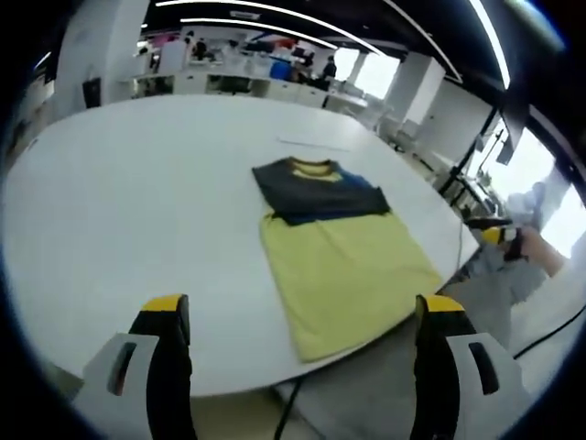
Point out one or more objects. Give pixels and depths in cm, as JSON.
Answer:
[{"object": "large white round-edged table", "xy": [138, 203], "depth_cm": 26.3}]

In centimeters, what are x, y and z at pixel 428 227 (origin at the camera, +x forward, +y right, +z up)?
(50.5, 39.4, -3.7)

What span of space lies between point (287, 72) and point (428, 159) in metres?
4.284

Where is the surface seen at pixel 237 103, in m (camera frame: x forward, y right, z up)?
(0.800, -0.309, 0.548)

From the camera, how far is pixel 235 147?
485mm

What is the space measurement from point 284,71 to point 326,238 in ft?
8.236

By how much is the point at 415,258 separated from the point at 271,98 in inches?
95.33

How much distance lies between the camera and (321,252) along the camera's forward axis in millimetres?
318

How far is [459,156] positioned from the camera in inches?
135.43

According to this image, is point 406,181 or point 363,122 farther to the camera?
point 363,122

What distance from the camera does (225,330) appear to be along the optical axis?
189 mm

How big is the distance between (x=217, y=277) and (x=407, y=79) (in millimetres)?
5025

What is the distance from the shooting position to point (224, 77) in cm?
243.8

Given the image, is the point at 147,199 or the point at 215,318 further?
the point at 147,199

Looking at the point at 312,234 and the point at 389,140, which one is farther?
the point at 389,140

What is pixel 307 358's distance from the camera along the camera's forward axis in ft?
0.627

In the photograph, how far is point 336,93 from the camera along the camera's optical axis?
8.678 ft

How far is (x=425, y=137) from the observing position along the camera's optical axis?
422.7 cm
